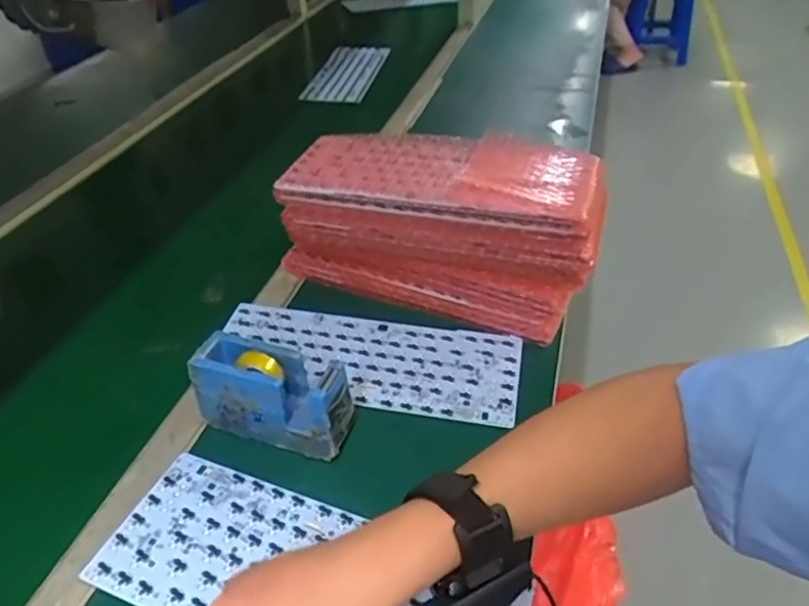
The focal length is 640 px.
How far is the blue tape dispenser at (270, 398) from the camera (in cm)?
56.0
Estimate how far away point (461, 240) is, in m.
0.64
